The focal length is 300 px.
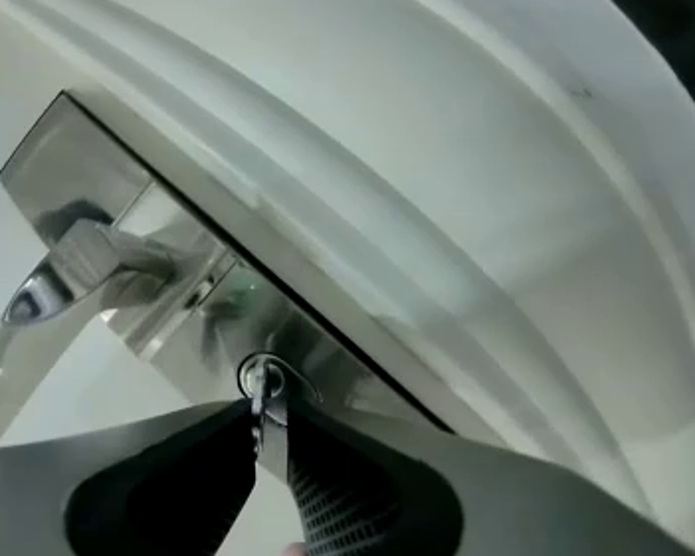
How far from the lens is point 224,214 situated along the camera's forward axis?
12.3 cm

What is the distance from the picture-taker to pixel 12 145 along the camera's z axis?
97mm

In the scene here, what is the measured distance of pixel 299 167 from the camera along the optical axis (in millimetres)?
99

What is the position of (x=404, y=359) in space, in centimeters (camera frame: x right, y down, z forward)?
(2.5, 3.5, 13.1)

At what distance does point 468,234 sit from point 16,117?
0.257 meters

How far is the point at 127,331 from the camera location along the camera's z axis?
0.340 feet

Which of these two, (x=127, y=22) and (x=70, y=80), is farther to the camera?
(x=70, y=80)

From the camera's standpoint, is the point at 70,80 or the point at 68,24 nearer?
the point at 68,24

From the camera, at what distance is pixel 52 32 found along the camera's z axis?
3.15 inches

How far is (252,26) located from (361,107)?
0.178 ft

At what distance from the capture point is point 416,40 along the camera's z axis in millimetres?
92

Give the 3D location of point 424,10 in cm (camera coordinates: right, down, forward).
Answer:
(3.5, -9.6, 8.9)

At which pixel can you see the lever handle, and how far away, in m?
[46,289], 0.053 m

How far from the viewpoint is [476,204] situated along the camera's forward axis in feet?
0.335

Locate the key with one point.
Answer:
[262,386]

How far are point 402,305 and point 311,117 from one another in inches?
2.88

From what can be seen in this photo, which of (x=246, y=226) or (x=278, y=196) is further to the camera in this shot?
(x=246, y=226)

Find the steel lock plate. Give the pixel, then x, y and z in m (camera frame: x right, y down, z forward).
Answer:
(147,228), at (-0.082, -0.020, 0.104)

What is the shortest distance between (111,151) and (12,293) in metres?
0.104

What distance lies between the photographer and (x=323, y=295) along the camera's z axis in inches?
5.02
